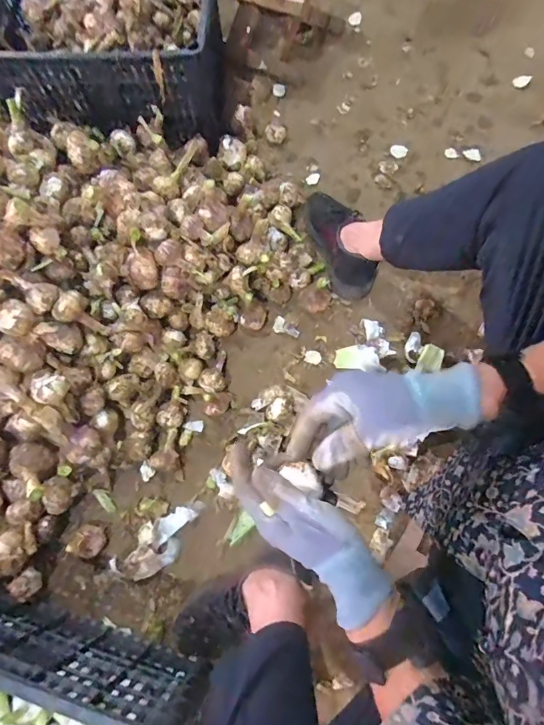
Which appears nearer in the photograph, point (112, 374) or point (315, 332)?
point (112, 374)

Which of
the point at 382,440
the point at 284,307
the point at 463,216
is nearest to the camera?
the point at 382,440

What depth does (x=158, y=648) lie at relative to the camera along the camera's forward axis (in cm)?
60.4

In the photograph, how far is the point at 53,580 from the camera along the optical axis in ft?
2.180

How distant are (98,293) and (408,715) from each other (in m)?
0.705

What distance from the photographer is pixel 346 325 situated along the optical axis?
0.801m

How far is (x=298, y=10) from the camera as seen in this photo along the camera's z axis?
2.912ft

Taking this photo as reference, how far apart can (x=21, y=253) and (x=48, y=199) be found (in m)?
0.154

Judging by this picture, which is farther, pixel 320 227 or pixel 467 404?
pixel 320 227

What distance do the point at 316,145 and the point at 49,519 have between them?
962mm

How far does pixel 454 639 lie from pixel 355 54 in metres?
1.260

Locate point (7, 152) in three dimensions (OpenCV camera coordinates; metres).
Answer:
(-0.492, -0.391, 0.761)

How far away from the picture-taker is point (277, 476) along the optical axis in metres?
0.341

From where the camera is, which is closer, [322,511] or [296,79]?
[322,511]

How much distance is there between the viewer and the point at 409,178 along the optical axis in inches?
36.94

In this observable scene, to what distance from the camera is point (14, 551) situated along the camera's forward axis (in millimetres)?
608

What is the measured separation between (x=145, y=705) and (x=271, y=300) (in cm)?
63.9

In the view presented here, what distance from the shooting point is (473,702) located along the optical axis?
0.285 meters

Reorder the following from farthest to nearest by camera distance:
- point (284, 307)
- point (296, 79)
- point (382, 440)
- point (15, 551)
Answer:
point (296, 79)
point (284, 307)
point (15, 551)
point (382, 440)

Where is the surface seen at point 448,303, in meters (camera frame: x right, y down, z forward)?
(0.354, -0.118, 0.814)

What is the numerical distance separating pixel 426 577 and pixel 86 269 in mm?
691

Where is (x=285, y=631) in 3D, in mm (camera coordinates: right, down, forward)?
(16, 326, 487)

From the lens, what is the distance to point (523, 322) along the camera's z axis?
1.659ft
